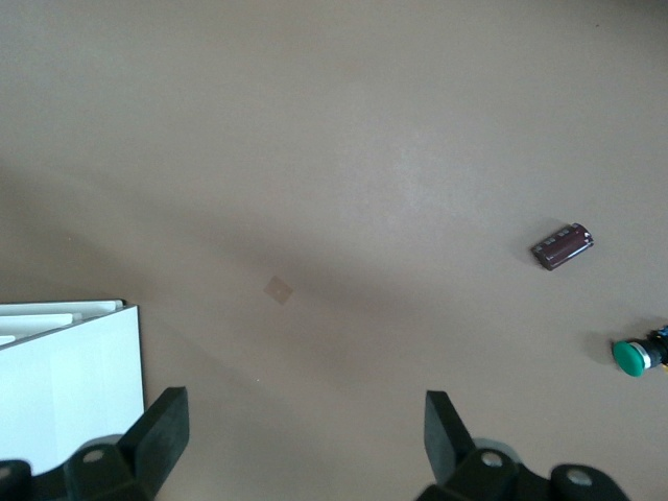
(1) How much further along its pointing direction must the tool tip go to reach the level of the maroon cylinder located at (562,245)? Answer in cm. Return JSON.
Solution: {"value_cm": 26.3}
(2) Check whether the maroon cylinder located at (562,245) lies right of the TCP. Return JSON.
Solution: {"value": true}
